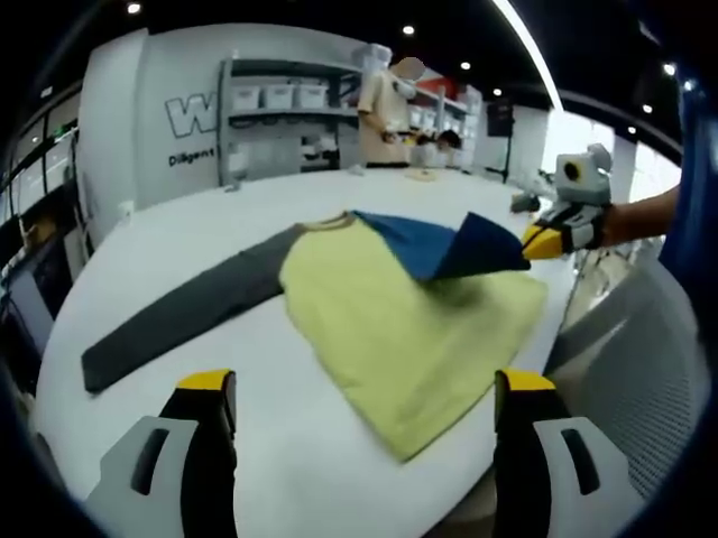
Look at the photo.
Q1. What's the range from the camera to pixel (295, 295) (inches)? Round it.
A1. 11 inches

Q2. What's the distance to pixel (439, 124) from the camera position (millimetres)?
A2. 3074 millimetres

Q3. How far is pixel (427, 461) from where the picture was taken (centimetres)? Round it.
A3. 12 centimetres

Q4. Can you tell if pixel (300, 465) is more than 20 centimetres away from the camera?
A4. no

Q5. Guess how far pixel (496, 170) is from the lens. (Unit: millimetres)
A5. 1876 millimetres

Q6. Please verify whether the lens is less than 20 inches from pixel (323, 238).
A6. yes

